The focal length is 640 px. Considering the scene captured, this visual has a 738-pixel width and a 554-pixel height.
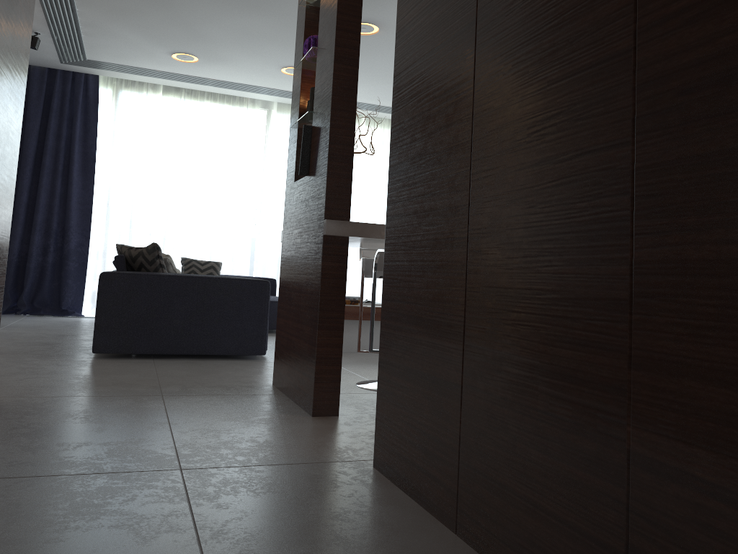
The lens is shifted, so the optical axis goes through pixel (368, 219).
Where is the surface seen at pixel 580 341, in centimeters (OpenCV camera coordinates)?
(35, 20, 104)

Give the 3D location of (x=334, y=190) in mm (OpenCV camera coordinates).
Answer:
(-136, -120, 2537)

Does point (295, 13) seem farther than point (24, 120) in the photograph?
No

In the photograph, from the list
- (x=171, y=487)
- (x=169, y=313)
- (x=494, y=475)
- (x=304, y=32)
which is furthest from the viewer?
(x=169, y=313)

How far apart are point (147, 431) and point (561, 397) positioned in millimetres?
1508

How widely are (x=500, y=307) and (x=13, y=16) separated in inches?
74.7

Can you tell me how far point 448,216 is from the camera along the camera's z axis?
1519 mm

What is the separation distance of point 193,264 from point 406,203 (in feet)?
16.5

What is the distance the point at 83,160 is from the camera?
674 centimetres

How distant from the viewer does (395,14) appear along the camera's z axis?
191 inches

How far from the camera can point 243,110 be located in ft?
24.2

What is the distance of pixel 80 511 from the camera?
138 cm

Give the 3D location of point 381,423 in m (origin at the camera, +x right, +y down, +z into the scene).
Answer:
(0.04, 0.57, 1.80)

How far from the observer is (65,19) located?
535cm

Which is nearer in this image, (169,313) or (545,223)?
(545,223)

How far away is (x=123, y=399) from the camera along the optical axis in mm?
2577

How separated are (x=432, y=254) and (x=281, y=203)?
6013 millimetres

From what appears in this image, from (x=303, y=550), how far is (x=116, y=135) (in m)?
6.40

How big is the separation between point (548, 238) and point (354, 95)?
1.59m

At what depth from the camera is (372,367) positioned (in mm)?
3931

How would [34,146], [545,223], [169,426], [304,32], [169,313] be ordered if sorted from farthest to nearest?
[34,146]
[169,313]
[304,32]
[169,426]
[545,223]

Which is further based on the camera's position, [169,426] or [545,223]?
[169,426]

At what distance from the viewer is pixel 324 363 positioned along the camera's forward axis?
8.12ft
